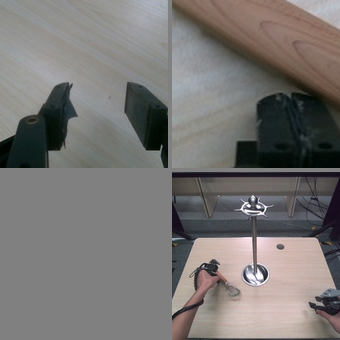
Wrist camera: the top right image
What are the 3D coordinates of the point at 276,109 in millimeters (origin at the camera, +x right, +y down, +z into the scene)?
(6, 7, 93)

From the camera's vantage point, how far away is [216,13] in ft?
0.353

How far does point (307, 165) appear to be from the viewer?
0.250ft

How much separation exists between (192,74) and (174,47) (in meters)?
0.011

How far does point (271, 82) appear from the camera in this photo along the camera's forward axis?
0.122m

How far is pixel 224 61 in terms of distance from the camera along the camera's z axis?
122 mm

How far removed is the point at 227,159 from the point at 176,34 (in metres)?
0.047

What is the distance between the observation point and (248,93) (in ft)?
0.396

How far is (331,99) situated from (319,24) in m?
0.026

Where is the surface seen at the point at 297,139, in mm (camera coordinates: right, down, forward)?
(10, 13, 81)

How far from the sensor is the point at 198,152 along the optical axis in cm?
11.8

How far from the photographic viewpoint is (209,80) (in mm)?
121

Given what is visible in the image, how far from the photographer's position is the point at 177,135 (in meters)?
0.119

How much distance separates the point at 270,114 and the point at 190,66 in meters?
0.043

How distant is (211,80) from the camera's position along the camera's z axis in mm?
121

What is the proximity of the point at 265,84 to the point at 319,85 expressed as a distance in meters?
0.031

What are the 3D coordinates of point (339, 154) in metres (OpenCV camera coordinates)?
(0.018, 0.015, 0.074)
